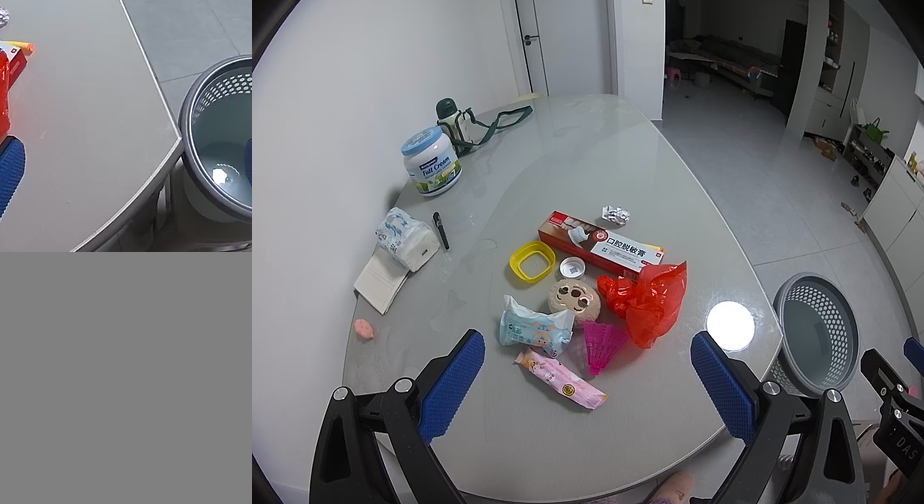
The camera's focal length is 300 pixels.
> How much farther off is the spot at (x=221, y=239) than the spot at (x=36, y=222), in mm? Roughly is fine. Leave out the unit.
225
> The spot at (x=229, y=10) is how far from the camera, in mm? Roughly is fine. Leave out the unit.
1454
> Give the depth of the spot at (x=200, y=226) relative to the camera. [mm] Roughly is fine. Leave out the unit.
562
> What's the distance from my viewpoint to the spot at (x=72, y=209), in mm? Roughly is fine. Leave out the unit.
332
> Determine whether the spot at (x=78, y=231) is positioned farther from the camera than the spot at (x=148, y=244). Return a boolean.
False
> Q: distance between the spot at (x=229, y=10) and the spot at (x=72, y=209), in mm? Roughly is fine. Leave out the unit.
1466
